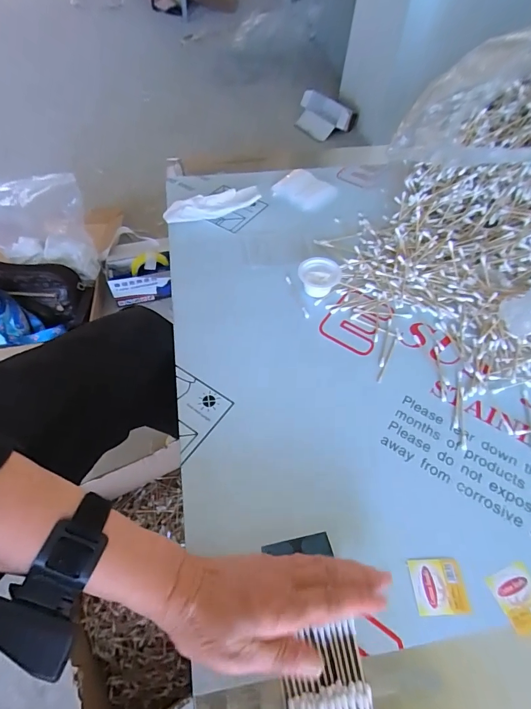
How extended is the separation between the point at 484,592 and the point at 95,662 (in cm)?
56.9

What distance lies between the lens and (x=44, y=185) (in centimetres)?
82.6

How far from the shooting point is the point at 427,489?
365mm

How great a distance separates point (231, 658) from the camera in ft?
0.79

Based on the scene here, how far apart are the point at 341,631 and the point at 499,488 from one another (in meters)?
0.20

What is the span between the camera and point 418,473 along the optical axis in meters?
0.37

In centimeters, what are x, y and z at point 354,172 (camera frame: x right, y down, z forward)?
(15.5, -31.8, 66.8)

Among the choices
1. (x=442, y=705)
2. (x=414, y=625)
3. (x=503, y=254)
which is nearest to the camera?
(x=442, y=705)

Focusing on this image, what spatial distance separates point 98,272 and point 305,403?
32.04 inches

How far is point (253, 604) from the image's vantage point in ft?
0.84

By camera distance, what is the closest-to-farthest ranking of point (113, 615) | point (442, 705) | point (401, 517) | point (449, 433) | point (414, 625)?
point (442, 705), point (414, 625), point (401, 517), point (449, 433), point (113, 615)

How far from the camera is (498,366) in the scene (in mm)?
436

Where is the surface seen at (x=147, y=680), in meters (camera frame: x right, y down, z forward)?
(-0.180, 0.496, 0.582)

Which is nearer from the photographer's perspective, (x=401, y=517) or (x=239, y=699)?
(x=239, y=699)

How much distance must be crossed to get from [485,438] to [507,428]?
28 millimetres

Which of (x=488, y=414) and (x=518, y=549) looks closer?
(x=518, y=549)

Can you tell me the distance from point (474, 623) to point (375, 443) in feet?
0.52

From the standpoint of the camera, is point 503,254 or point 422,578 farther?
point 503,254

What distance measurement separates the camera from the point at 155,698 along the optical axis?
0.58 metres

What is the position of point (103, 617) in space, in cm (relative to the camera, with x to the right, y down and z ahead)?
(-25.1, 40.8, 59.3)

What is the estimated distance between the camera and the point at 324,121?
1.66m

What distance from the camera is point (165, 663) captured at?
1.959ft

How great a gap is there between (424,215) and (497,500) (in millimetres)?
385
